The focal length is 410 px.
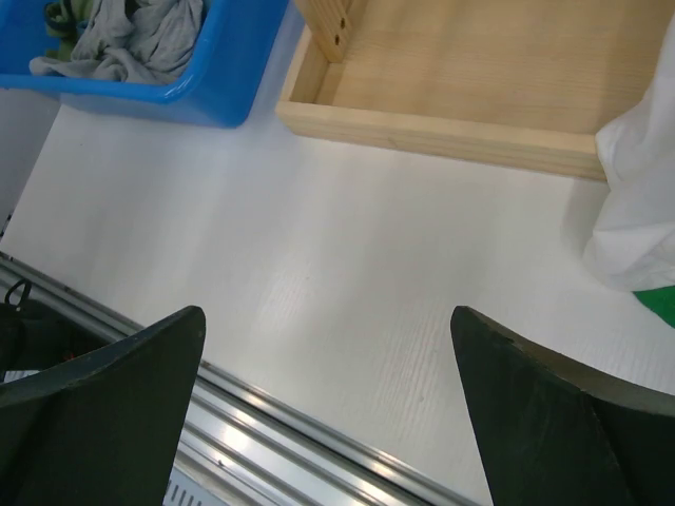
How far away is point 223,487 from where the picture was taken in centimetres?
42.4

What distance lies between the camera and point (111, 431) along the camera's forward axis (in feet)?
0.284

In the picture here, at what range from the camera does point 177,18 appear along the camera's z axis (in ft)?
1.685

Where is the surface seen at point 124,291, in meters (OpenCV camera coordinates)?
(-0.276, 0.045, 0.534)

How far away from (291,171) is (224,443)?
0.307m

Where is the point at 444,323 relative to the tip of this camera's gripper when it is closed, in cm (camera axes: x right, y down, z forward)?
(10.3, 4.1, 23.3)

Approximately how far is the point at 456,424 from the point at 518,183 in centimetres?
22.6

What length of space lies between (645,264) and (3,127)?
0.861 metres

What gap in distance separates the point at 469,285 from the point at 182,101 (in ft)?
1.151

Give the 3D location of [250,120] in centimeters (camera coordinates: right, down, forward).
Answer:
(-10.9, -17.0, 51.7)

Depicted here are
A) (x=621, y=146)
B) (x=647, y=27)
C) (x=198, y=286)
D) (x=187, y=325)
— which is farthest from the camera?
(x=198, y=286)

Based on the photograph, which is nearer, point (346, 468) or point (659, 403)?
point (659, 403)

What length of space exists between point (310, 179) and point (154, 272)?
0.770 feet

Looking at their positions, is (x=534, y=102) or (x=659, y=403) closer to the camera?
(x=659, y=403)

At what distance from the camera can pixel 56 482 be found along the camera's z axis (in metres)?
0.070

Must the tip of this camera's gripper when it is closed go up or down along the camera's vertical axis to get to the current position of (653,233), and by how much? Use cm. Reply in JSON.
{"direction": "up", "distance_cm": 3.6}

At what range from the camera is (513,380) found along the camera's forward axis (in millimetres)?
99

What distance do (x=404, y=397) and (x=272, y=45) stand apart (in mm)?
451

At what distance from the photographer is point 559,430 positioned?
0.260 ft

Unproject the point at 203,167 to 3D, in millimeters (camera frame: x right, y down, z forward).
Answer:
(-173, -115, 530)

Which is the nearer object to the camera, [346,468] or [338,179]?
[346,468]

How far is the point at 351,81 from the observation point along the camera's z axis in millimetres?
470

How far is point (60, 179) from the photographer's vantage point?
631 mm

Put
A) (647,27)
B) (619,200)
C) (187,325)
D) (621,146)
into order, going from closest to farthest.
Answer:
(187,325), (619,200), (621,146), (647,27)

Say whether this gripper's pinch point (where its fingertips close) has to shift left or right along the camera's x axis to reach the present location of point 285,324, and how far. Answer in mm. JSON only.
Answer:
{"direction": "left", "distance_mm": 52}

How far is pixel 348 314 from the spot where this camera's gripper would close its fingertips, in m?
0.271

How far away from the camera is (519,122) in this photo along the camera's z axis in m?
0.391
